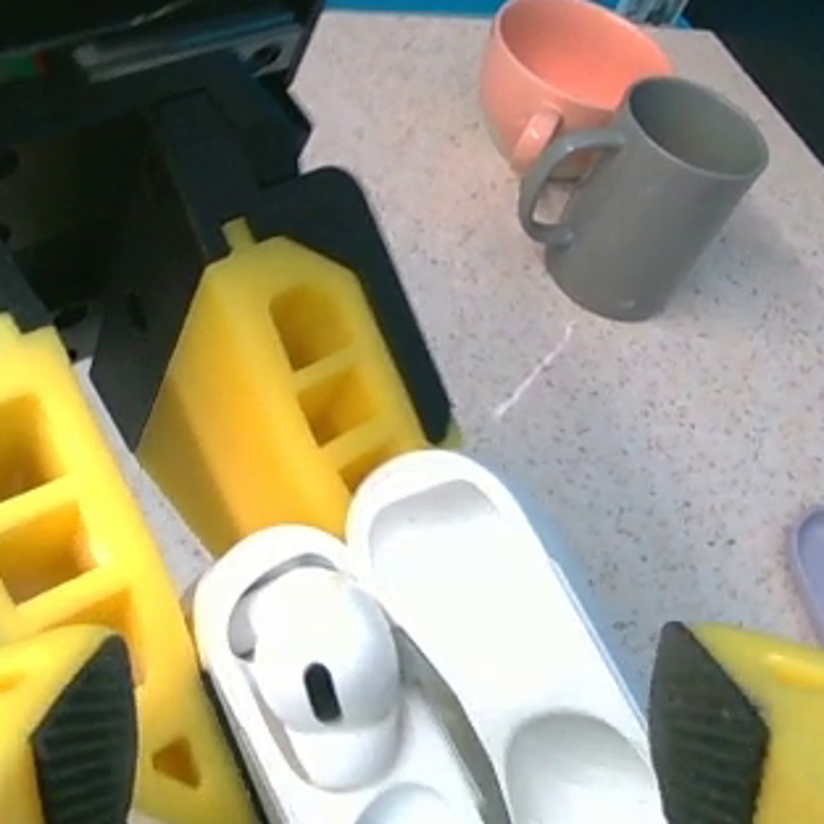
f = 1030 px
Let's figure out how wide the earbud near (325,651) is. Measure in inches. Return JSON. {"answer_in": 0.6}
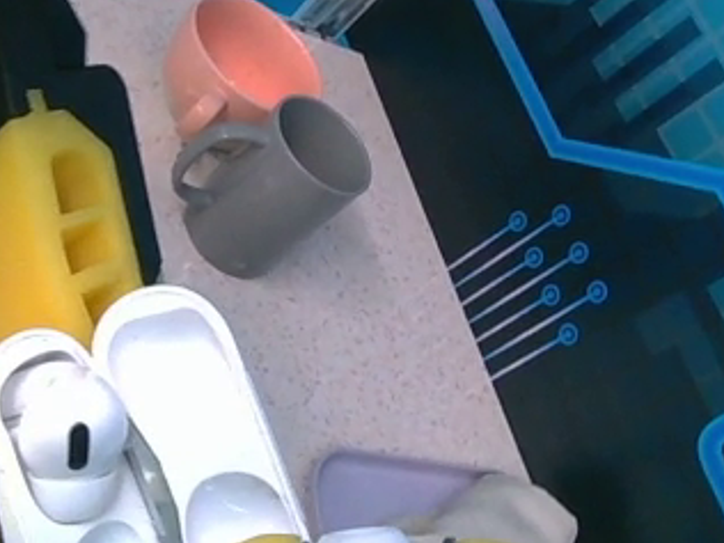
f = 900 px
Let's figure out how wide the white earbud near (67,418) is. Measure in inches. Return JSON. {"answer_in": 0.6}
